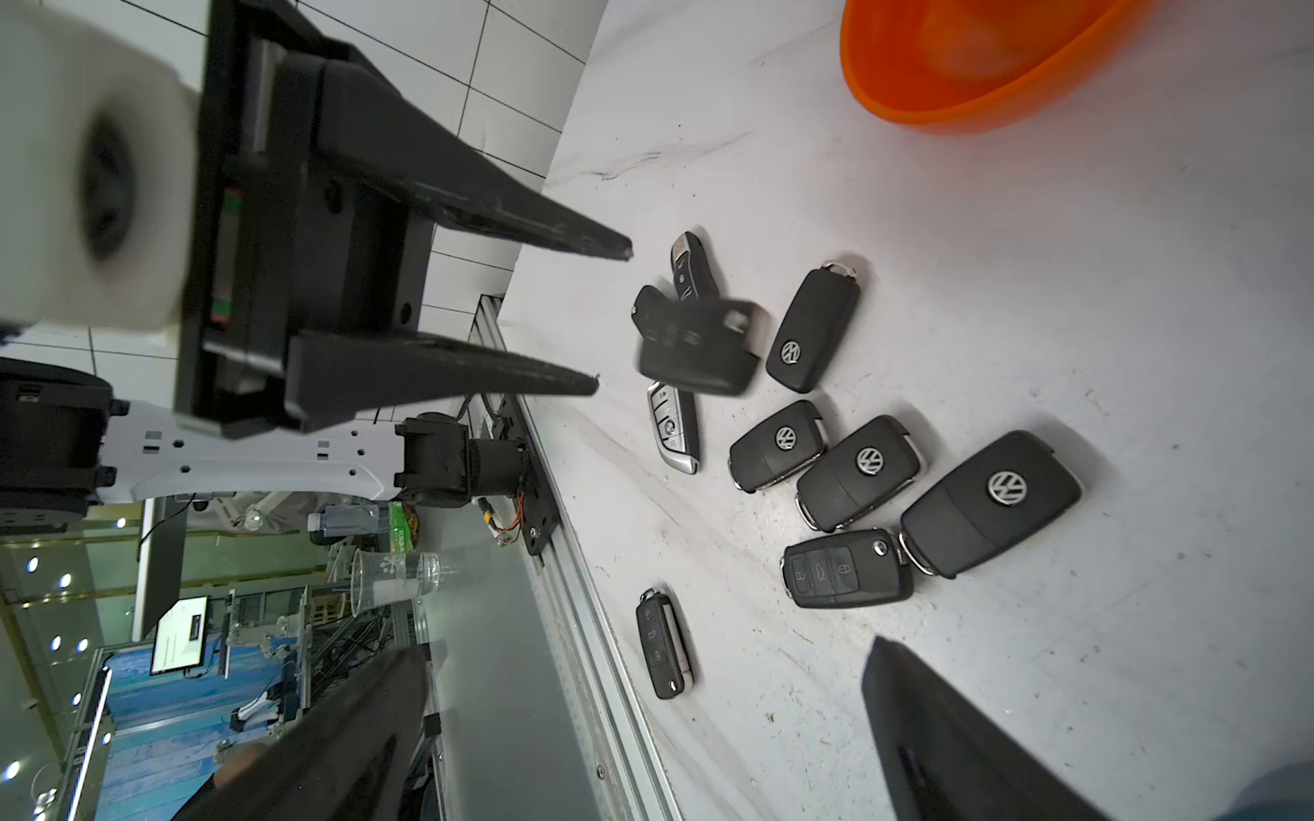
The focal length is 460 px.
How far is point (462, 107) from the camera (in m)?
0.57
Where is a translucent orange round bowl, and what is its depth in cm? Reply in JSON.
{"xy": [946, 63], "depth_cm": 21.2}
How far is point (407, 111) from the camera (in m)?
0.11
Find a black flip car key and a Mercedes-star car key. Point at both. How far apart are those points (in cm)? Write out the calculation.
Black flip car key: at (659, 628), depth ≈ 33.7 cm
Mercedes-star car key: at (846, 568), depth ≈ 23.1 cm
Gap in the image plane ≈ 11.6 cm
Depth gap = 33.7 - 23.1 = 10.6 cm
Distance = sqrt(gap in the image plane^2 + depth gap^2) = sqrt(11.6^2 + 10.6^2) = 15.7 cm
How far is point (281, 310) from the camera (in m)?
0.11
